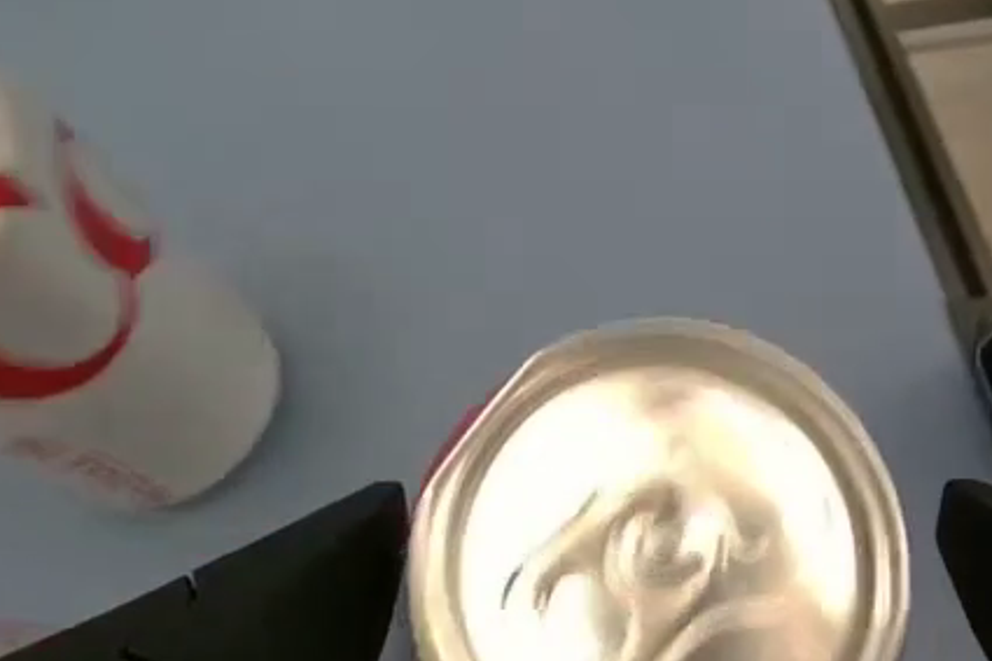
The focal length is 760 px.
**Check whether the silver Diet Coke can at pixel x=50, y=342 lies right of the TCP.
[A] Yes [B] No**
[B] No

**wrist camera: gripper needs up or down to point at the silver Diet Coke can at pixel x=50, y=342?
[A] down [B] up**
[B] up

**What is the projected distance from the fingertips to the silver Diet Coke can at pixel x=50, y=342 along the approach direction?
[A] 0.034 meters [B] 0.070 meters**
[A] 0.034 meters

